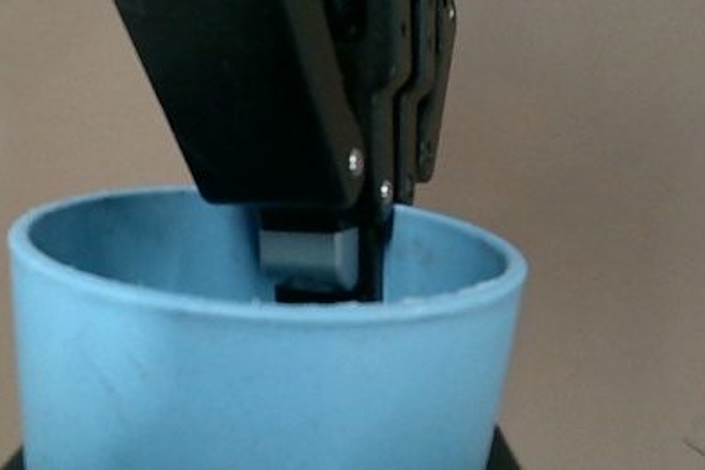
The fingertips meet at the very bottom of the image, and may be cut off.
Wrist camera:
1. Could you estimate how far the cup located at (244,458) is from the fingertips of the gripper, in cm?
7.5 cm
